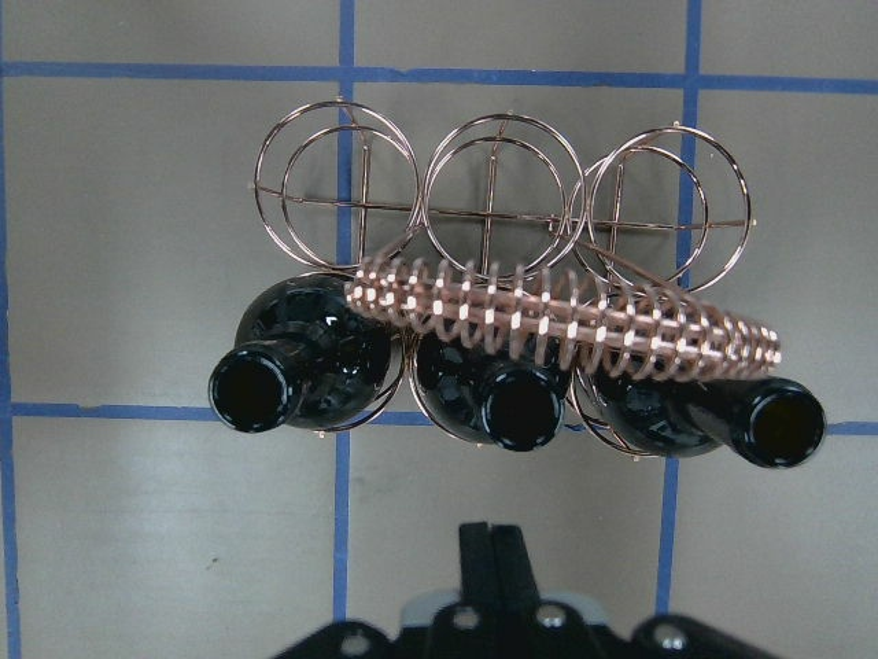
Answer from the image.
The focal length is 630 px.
I can touch the bottle at 306,364 with my fingertips by moving 0.058 metres to the left, 0.042 metres up and 0.059 metres forward.
